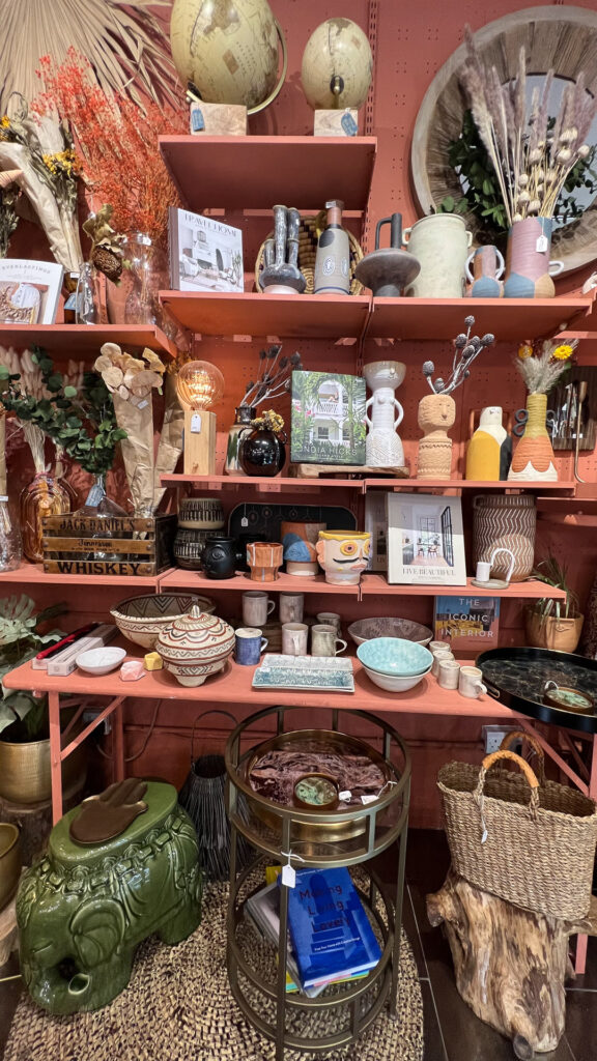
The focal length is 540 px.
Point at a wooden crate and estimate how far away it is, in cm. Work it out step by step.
Location: (108, 544)
Edges: (44, 544), (172, 542)
Apparent size = √((172 - 44)² + (544 - 542)²) = 128 px
True size ≈ 32.6 cm
Distance = focal length × true size / apparent size = 540 × 32.6 / 128 = 137.5 cm
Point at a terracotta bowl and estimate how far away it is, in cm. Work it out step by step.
Location: (155, 614)
Edges: (117, 625), (214, 601)
Apparent size = √((214 - 117)² + (625 - 601)²) = 100 px
True size ≈ 27.5 cm
Distance = focal length × true size / apparent size = 540 × 27.5 / 100 = 148.5 cm
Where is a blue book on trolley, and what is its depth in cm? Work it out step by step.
Location: (330, 926)
Edges: (313, 869), (342, 976)
Apparent size = √((342 - 313)² + (976 - 869)²) = 111 px
True size ≈ 24.2 cm
Distance = focal length × true size / apparent size = 540 × 24.2 / 111 = 117.7 cm
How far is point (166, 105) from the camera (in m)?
1.440
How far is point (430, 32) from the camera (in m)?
1.389
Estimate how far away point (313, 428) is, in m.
1.309
